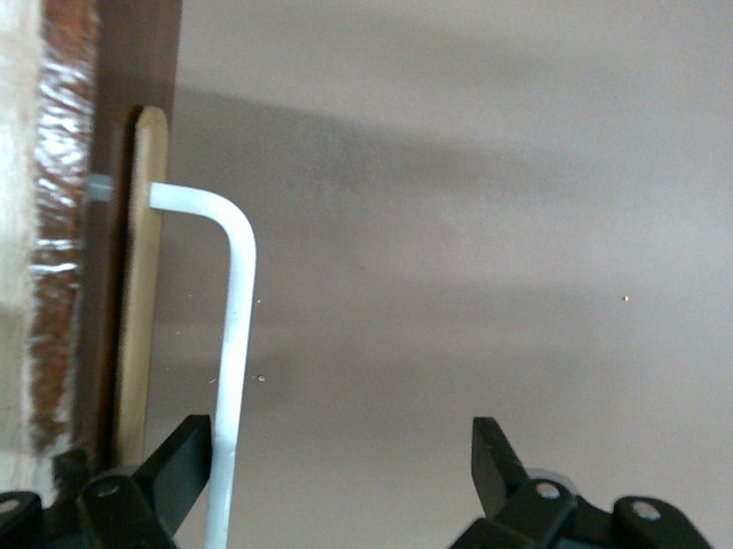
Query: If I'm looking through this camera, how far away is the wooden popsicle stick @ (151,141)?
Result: 12.5 cm
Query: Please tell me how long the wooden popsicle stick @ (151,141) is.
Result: 10.7 cm
